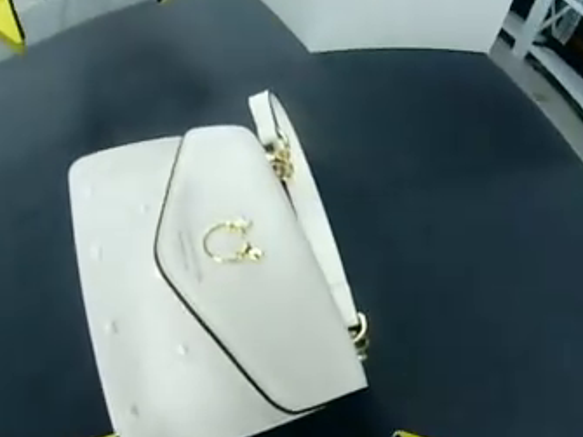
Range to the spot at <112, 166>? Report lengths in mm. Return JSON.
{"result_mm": 221}
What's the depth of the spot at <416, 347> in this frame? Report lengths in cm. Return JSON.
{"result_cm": 23.6}
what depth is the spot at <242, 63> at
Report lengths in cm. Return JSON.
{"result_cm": 39.1}
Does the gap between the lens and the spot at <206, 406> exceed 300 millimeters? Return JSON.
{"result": false}
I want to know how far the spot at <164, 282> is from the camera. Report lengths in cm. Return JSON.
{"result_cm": 18.4}
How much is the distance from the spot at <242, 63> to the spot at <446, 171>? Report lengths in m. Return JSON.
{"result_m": 0.242}
